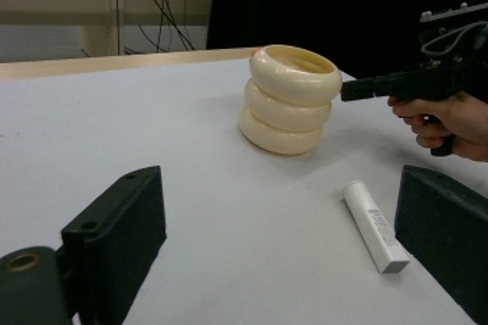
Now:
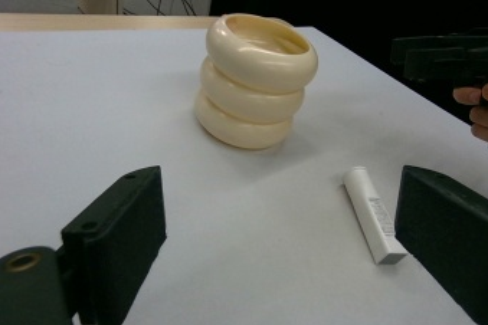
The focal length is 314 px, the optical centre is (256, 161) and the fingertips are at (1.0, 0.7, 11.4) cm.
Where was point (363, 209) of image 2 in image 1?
[364, 220]
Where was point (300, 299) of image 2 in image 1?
[307, 311]
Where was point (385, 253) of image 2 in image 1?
[387, 262]
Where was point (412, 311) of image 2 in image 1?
[419, 317]
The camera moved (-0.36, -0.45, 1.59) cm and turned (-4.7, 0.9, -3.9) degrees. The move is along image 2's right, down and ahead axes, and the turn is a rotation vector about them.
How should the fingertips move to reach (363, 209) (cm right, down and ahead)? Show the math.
In image 1: (364, 220)
Lens distortion: small
Without the rotation = (364, 220) rotated by (4.7, -0.9, 3.9) degrees = (354, 200)
Parallax in x = 354 - 363 = -9 px, too small to triangulate
Depth ≈ 26.9 cm
Right of the camera = (x - centre x) · depth / focal length = (363 - 256) · 26.9 / 314 = 9.2 cm
Down from the camera = (y - centre y) · depth / focal length = (209 - 161) · 26.9 / 314 = 4.1 cm
From the fingertips = (right, down, depth) - fingertips = (9.2, 4.1, 26.9) - (1.0, 0.7, 11.4) = (8.2, 3.4, 15.5) cm
Between the fingers? no
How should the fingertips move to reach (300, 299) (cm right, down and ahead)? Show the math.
In image 1: (307, 311)
Lens distortion: small
Without the rotation = (307, 311) rotated by (4.7, -0.9, 3.9) degrees = (291, 283)
Parallax in y = 283 - 299 = -16 px
Pixels from centre = 283 - 161 = 122 px
Depth = (focal length · move down - pixels from centre · move ahead) / parallax = (314 · (-0.45) - 122 · 1.59) / (-16) = (-141.3 - 193.98) / (-16) = -335.28 / (-16) = 21.0 cm
Right of the camera = (x - centre x) · depth / focal length = (300 - 256) · 21.0 / 314 = 2.9 cm
Down from the camera = (y - centre y) · depth / focal length = (299 - 161) · 21.0 / 314 = 9.2 cm
From the fingertips = (right, down, depth) - fingertips = (2.9, 9.2, 21.0) - (1.0, 0.7, 11.4) = (1.9, 8.5, 9.6) cm
Between the fingers? no
